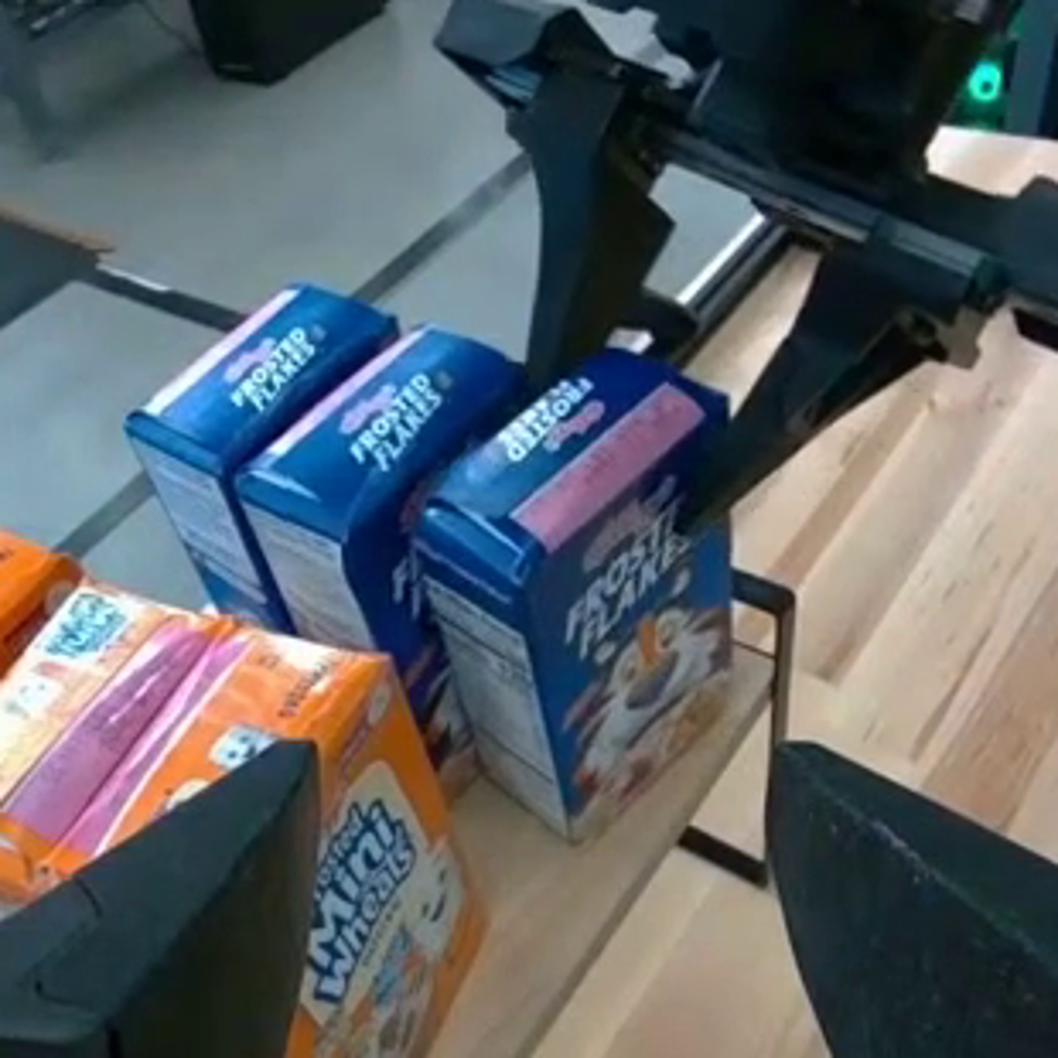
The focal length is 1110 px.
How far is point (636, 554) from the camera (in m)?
0.264
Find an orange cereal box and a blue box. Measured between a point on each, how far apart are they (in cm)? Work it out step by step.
Orange cereal box: at (271, 691), depth ≈ 22.3 cm
Blue box: at (302, 342), depth ≈ 30.3 cm
Offset in the image plane ≈ 8.9 cm
Depth offset = 30.3 - 22.3 = 8.0 cm
Straight-line distance = √(offset in the image plane² + depth offset²) = √(8.9² + 8.0²) = 12.0 cm
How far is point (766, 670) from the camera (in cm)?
35.3
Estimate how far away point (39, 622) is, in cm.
26.6
